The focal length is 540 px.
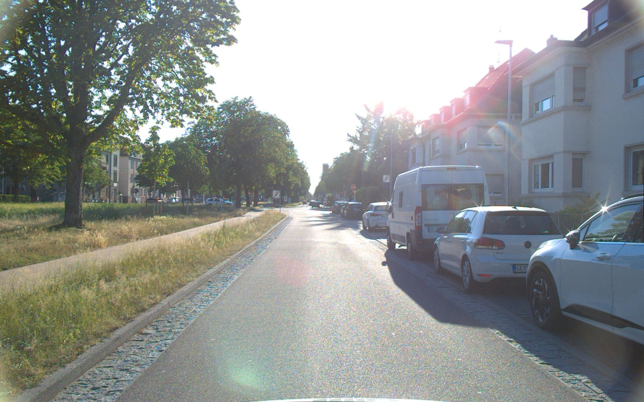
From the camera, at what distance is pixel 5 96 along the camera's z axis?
1446 cm

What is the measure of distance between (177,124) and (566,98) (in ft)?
47.5

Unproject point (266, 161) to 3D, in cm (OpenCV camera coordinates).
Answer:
(-647, -363, 5764)

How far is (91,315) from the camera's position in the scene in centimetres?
613

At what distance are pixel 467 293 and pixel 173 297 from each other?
15.8 ft

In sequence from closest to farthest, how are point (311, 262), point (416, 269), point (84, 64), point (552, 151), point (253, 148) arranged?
1. point (416, 269)
2. point (311, 262)
3. point (84, 64)
4. point (552, 151)
5. point (253, 148)

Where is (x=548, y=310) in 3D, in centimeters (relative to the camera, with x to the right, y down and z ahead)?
(277, 135, 678)

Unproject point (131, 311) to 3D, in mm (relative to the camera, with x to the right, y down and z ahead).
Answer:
(-2440, 1352, 6754)

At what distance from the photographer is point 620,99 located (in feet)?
59.8

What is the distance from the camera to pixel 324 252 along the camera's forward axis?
1591cm

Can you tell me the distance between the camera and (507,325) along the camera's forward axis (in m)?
6.82

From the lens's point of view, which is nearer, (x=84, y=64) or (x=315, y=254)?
(x=315, y=254)

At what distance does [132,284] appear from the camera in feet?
26.7

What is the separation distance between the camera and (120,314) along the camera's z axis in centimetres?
643

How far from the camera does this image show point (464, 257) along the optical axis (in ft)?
32.3

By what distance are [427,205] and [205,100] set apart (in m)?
8.37

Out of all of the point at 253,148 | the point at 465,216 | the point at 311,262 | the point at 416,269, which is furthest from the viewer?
the point at 253,148

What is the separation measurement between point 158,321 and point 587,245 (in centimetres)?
511

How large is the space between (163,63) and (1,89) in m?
4.38

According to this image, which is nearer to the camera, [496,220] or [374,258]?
[496,220]

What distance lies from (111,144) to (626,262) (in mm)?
20765

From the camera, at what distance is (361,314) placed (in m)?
7.07

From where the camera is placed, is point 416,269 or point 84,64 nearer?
point 416,269
